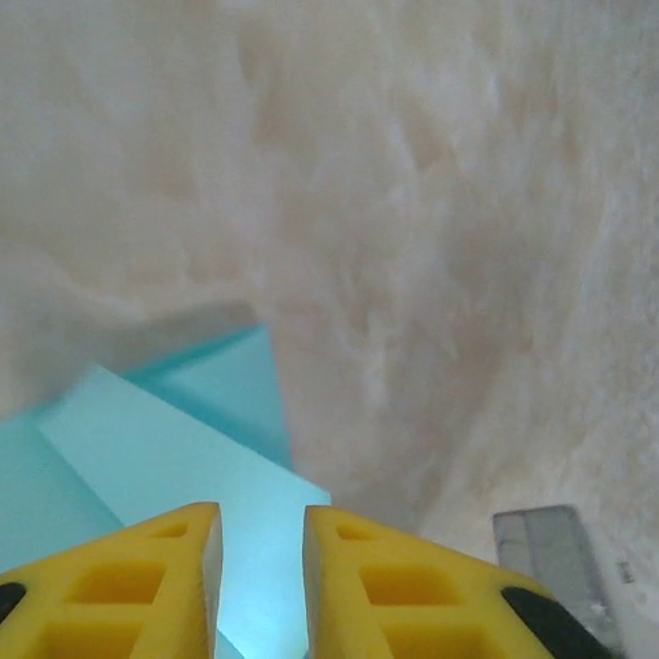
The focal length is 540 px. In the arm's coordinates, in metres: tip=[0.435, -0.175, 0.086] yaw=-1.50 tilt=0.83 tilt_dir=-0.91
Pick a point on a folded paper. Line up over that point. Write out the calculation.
Folded paper: at (173, 440)
Going straight down, the gripper lands at: (101, 460)
Offset right in the picture ≈ 0.020 m
Offset up in the picture ≈ 0.003 m
Picture right, in the arm's axes = (cos(yaw), sin(yaw)) = (cos(-1.50), sin(-1.50)) = (0.071, -0.997)
Picture up, in the arm's axes = (-sin(yaw), cos(yaw)) = (0.997, 0.071)
Move = offset right × picture right + offset up × picture up = 0.020 × (0.071, -0.997) + 0.003 × (0.997, 0.071) = (0.004, -0.020) m
New position = tip + move = (0.435, -0.175) + (0.004, -0.020) = (0.439, -0.195) m
Distance to move = √(0.004² + (-0.020)²) = 0.02040 m
Lined up before moving (within 0.02 m)? 0.02040 ≥ 0.02, so no
